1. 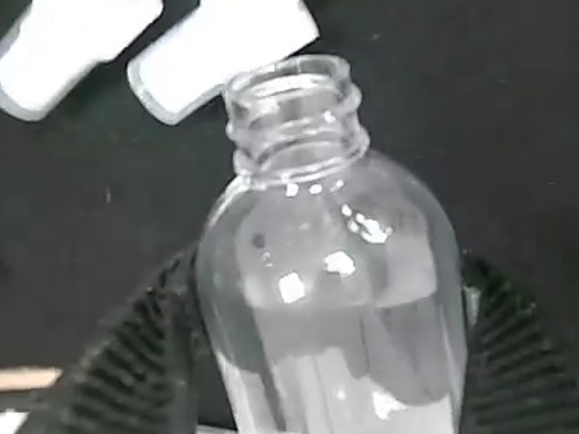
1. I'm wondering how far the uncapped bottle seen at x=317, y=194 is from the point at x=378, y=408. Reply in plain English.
It's about 3.9 cm.
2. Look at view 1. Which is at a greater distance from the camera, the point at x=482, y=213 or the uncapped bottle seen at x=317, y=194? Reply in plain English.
The point at x=482, y=213 is deeper.
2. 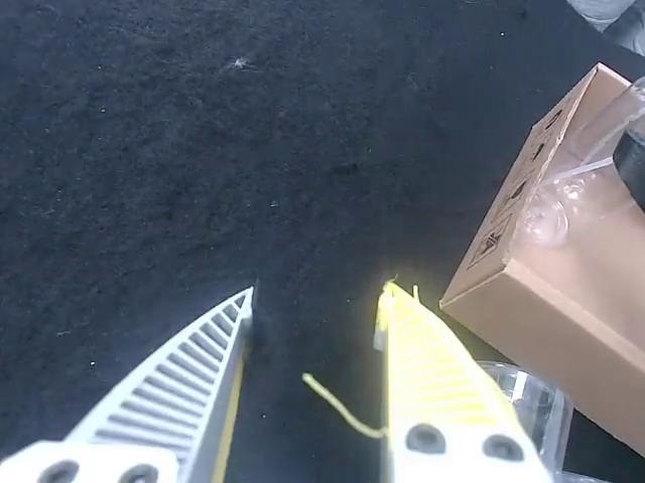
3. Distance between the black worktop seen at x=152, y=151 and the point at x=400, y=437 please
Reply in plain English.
Looks like 18.0 cm.
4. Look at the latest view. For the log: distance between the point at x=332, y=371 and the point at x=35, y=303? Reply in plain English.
My estimate is 11.7 cm.
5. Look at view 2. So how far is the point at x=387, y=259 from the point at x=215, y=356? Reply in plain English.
Approximately 12.9 cm.
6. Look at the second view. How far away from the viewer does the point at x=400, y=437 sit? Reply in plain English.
Approximately 7.8 cm.
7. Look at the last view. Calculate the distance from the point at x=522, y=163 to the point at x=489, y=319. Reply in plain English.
I get 10.1 cm.
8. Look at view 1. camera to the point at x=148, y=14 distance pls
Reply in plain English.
Looks like 16.4 cm.
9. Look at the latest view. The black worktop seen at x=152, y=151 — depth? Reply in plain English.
It's roughly 21.6 cm from the lens.
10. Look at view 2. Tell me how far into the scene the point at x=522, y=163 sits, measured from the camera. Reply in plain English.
The point at x=522, y=163 sits about 24.7 cm away.
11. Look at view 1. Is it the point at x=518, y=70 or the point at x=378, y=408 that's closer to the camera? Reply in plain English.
The point at x=378, y=408 is nearer the lens.
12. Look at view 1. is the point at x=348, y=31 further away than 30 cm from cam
no
